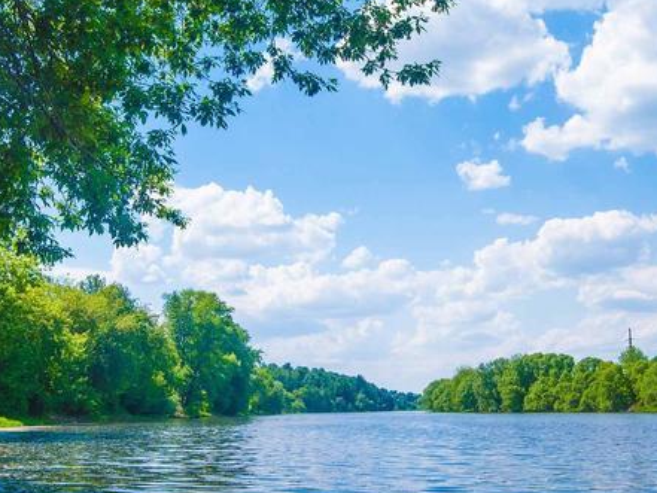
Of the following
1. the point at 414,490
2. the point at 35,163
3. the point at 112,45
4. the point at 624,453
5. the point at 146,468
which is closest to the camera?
the point at 112,45

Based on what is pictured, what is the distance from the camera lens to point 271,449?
4967 cm

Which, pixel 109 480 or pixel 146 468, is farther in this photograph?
pixel 146 468

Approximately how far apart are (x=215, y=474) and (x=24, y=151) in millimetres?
22087

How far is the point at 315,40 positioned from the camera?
46.6ft

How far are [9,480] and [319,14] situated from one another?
22270 mm

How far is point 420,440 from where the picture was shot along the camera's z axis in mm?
62773

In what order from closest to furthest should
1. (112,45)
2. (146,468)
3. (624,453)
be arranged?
(112,45)
(146,468)
(624,453)

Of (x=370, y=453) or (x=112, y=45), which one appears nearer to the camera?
(x=112, y=45)

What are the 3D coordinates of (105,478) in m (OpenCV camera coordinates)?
(-8.01, 8.35, 29.79)

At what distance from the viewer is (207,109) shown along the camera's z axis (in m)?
14.9

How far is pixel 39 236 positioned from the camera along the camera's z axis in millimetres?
14989

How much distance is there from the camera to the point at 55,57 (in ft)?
43.8

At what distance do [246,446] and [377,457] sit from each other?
46.1 feet

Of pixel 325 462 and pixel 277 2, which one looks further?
pixel 325 462

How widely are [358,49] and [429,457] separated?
3184 cm

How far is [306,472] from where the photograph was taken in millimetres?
33314

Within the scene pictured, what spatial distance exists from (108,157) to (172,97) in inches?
63.2

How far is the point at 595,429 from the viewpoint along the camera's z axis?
76487mm

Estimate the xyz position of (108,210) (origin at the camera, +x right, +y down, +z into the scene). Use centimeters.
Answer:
(-367, -59, 1388)

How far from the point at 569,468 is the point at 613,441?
22.5 m

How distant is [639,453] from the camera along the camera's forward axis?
42.3 metres

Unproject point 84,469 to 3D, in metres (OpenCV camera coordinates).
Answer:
(-9.82, 8.99, 33.41)
